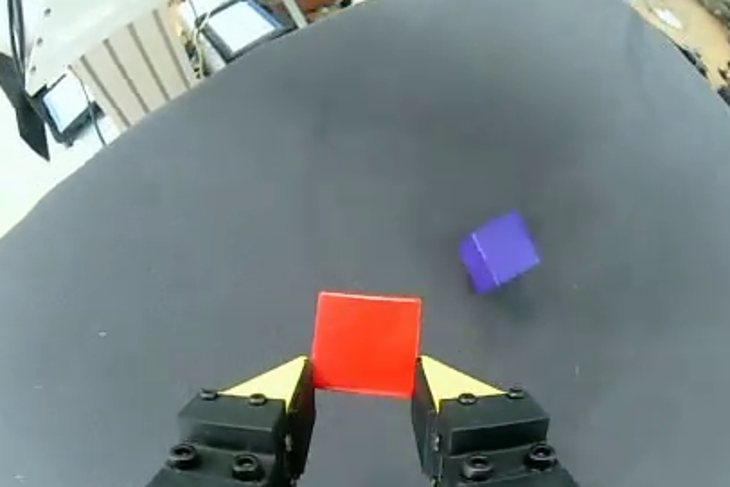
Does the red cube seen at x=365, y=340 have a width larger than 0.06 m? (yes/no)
No

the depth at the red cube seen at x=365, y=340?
0.114 m

